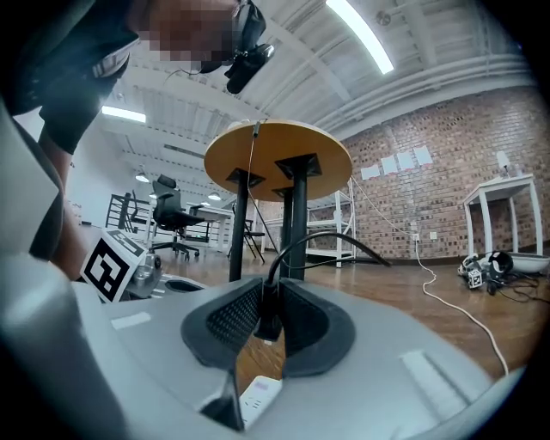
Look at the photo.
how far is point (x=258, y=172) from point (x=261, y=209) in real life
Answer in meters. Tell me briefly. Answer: roughly 3.04 metres
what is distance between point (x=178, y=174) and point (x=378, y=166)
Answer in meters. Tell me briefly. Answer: Just about 5.70 metres.
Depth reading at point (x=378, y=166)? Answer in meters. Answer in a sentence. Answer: I'd say 1.48 metres.
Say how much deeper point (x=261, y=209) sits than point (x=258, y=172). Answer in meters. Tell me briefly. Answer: 3.02 metres.
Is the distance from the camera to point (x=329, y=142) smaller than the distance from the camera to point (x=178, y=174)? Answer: yes
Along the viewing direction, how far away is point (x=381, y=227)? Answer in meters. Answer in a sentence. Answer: I'd estimate 1.40 metres.
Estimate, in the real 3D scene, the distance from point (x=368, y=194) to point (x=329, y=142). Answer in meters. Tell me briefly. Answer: 1.58 metres
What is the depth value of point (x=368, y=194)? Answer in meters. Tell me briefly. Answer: Roughly 1.59 metres from the viewpoint.
